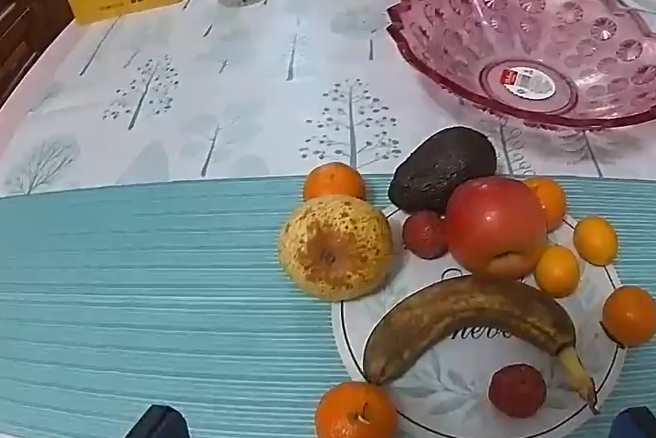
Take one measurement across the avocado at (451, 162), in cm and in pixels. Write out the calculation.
True span ≈ 8.0 cm
Opposite edges: (396, 204), (486, 137)
Span in the image = √((486 - 396)² + (204 - 137)²) = 112 px
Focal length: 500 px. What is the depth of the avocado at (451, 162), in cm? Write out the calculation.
Distance from the camera = focal length · true span / span in the image = 500 · 8.0 / 112 = 35.7 cm
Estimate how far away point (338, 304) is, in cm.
33.0
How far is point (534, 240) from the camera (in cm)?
30.9
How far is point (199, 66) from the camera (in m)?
0.485
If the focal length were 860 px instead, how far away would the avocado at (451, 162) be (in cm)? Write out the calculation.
Distance from the camera = focal length · true span / span in the image = 860 · 8.0 / 112 = 61.4 cm
